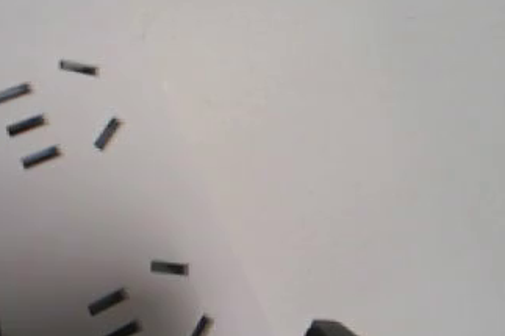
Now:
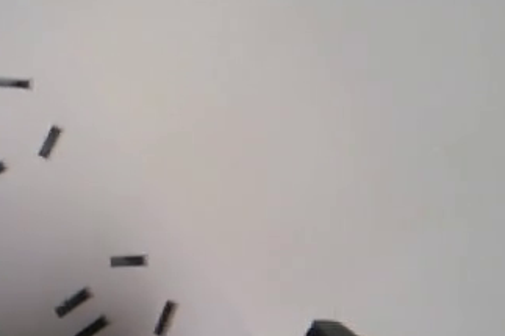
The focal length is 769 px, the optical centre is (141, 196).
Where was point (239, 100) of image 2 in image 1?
[375, 264]
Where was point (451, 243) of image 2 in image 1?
out of view
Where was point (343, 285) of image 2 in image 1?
out of view
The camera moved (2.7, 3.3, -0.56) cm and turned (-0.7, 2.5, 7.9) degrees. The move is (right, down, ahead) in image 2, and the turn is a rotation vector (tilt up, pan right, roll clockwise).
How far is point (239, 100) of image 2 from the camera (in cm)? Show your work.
Match in image 1: (375, 264)
Lens distortion: small
Corrected for the turn = (375, 264) rotated by (0.7, -2.5, -7.9) degrees = (345, 224)
Disparity in y = 224 − 100 = 124 px
Pixels from centre = 224 − 196 = 28 px
Depth = (focal length × move down − pixels from centre × move ahead) ÷ disparity = (769 × 3.3 − 28 × (-0.56)) ÷ 124 = (2537.7 − (-15.68)) ÷ 124 = 2553.38 ÷ 124 = 20.6 cm
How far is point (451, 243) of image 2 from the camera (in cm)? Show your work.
Match in image 1: out of view, so can't triangulate
Depth by eye ≈ 23.0 cm
